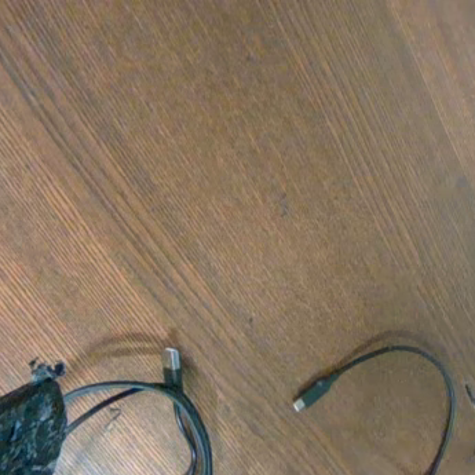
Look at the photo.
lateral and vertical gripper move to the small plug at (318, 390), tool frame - right: 2.4 centimetres / down: 17.4 centimetres
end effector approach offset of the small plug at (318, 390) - 18.8 centimetres
